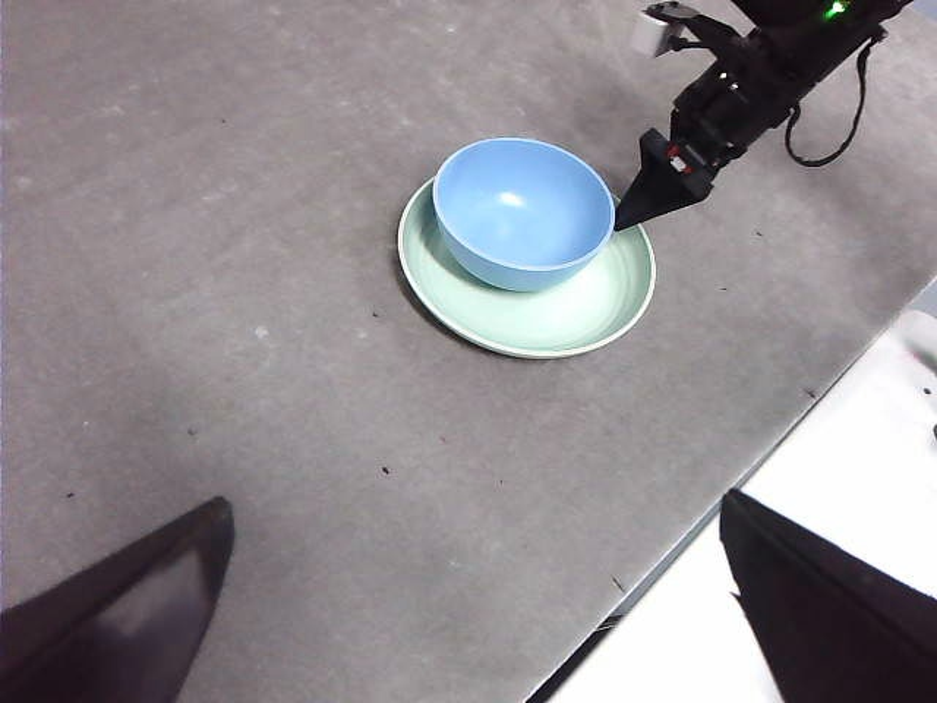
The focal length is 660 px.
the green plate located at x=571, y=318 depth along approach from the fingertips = 37.5 centimetres.
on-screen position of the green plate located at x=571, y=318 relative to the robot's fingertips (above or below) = Above.
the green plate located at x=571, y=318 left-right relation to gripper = Right.
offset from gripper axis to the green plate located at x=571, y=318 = Right by 6.9 centimetres; down by 8.1 centimetres.
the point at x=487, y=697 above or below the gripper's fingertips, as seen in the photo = Below.
